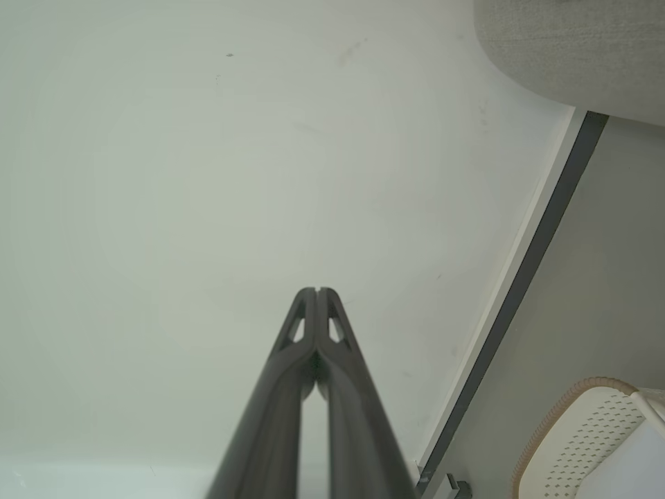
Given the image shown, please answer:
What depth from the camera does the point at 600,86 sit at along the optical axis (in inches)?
10.02

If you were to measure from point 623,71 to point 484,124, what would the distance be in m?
0.350

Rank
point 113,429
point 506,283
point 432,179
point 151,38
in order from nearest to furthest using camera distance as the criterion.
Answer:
point 151,38
point 432,179
point 506,283
point 113,429

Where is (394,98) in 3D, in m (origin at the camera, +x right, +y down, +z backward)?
(0.090, -0.224, -0.524)

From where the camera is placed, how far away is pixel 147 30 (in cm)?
45.3

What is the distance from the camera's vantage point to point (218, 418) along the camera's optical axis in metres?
0.822

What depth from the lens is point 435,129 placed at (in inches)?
21.72

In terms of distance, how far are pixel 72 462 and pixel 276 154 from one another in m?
1.030

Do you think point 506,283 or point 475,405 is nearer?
point 506,283

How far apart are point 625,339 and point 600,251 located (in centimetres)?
14.4

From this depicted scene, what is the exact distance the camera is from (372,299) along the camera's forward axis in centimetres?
69.2

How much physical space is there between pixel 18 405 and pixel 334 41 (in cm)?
103.7

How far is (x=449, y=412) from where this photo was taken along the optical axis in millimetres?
871

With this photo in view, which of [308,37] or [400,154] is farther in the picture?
[400,154]

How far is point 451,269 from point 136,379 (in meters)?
0.732

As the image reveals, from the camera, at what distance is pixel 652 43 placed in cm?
18.7

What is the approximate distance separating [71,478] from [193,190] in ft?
3.275

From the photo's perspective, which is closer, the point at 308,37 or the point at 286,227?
the point at 308,37

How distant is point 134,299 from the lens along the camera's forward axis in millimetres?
640

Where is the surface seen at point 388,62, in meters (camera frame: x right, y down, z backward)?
(0.079, -0.265, -0.502)

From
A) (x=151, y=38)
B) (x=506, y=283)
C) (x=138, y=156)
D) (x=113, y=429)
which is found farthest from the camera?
(x=113, y=429)

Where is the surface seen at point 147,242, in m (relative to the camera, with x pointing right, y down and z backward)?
(-0.329, -0.012, -0.590)

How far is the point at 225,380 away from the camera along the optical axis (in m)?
0.761
